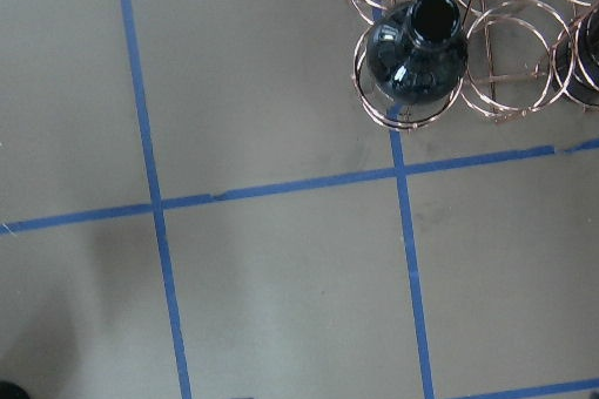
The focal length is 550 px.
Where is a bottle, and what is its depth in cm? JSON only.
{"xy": [408, 60], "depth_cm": 34.9}
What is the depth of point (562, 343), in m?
0.552
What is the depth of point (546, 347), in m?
0.552
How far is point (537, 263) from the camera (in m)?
0.547
